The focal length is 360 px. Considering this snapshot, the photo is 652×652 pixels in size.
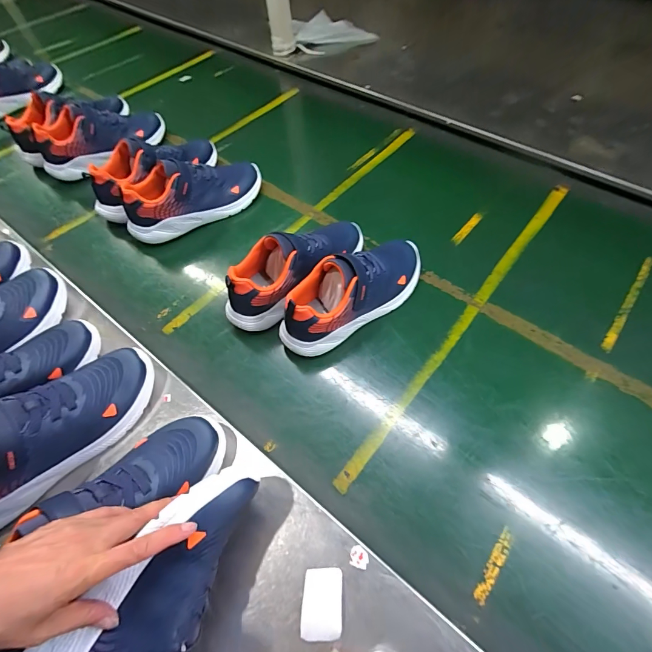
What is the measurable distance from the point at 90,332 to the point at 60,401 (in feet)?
0.388

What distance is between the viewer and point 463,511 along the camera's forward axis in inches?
16.34

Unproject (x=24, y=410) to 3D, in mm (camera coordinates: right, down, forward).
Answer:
(-314, 88, 388)

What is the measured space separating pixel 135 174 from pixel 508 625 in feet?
2.683

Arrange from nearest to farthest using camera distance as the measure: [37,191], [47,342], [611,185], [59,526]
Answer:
[59,526] → [47,342] → [611,185] → [37,191]

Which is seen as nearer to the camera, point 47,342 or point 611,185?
point 47,342

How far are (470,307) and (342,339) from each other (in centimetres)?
21.2

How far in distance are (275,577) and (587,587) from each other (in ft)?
1.072

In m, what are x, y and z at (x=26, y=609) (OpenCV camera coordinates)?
(-0.196, 0.186, 0.245)

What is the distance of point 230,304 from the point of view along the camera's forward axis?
51.7cm

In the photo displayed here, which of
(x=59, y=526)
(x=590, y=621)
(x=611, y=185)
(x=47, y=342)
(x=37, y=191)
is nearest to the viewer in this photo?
(x=59, y=526)

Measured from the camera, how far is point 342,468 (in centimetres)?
44.9

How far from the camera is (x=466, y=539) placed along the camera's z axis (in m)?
0.401

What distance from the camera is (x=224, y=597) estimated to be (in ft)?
1.214

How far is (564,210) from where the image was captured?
656 mm

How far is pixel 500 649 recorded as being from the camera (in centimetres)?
34.7

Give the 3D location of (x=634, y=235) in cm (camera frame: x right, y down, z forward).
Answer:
(53.3, -15.7, 59.9)

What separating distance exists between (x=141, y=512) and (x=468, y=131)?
2.787 ft

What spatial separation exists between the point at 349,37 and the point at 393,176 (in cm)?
51.5

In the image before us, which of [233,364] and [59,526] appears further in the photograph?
[233,364]

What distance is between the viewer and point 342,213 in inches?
28.55

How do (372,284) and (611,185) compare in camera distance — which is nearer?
(372,284)

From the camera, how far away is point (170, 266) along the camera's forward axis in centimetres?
69.1
